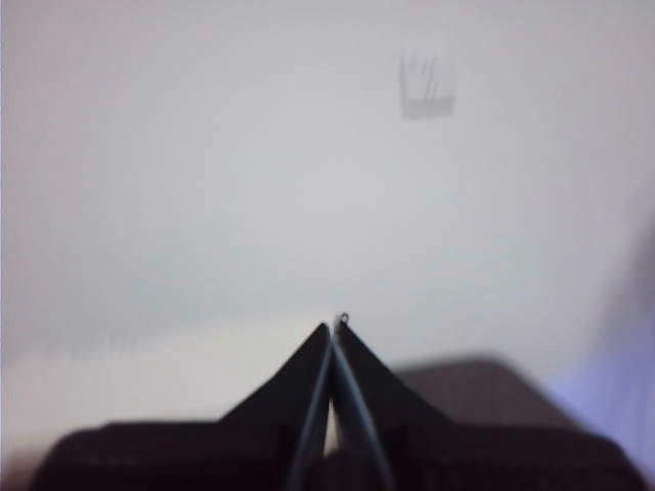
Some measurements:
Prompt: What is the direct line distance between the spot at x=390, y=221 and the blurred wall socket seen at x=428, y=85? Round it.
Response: 0.23 m

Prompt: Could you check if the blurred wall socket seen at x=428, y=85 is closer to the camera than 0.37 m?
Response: no

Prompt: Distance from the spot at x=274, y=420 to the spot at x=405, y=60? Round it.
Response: 0.73 m

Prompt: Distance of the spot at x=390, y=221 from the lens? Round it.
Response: 0.78 m

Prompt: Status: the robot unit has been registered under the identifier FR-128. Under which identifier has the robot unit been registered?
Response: The robot unit has been registered under the identifier FR-128.

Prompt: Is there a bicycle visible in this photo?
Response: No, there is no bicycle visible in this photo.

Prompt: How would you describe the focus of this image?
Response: Blurry and out of focus.

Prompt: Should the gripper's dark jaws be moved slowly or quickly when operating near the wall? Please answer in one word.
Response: Slowly

